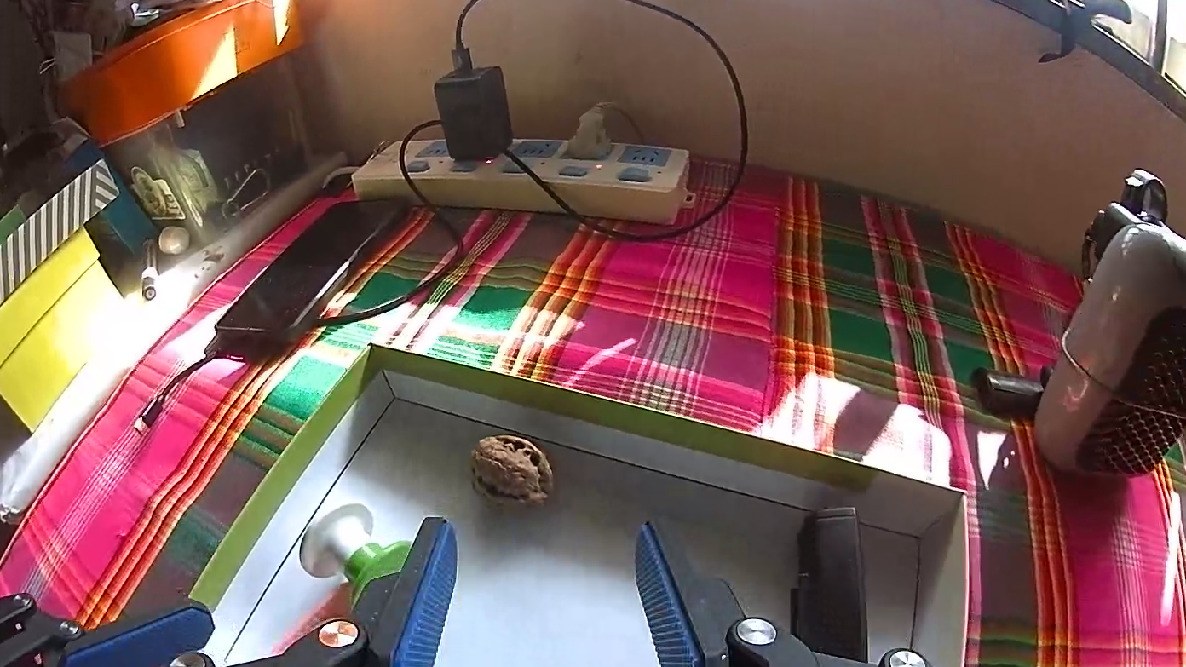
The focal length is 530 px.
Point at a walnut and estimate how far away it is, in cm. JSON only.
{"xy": [509, 466], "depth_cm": 17.6}
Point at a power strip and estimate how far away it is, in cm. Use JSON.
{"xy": [636, 181], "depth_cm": 31.1}
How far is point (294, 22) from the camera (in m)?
0.356
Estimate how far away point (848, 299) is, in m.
0.260
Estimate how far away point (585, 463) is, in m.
0.204
